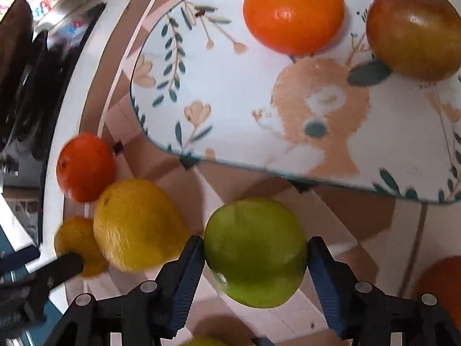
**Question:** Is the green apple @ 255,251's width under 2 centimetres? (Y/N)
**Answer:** N.

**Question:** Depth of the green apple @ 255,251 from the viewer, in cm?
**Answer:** 9.8 centimetres.

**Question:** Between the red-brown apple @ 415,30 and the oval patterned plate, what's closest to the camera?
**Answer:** The red-brown apple.

